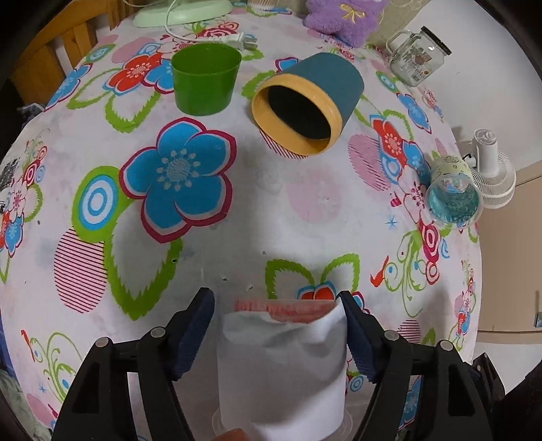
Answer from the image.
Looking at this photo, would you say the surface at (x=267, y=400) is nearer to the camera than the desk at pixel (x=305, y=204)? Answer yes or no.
Yes

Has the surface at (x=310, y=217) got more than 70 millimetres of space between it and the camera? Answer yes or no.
Yes

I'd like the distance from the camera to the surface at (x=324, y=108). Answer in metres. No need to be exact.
Roughly 0.11 metres

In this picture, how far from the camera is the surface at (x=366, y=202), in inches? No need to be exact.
Roughly 7 inches

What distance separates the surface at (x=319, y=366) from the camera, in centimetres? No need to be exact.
Roughly 8 centimetres

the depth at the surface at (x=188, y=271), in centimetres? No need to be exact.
Roughly 12 centimetres

